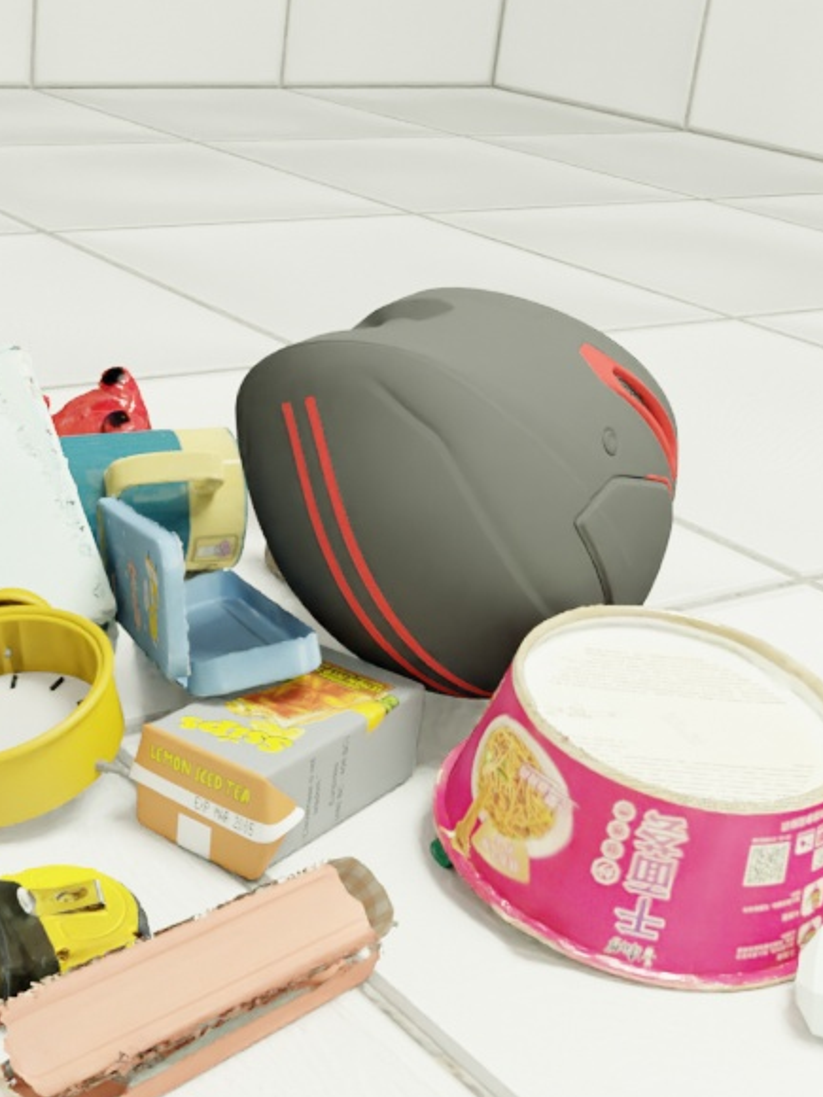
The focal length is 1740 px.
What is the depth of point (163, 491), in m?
0.925
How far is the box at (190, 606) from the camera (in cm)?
83.0
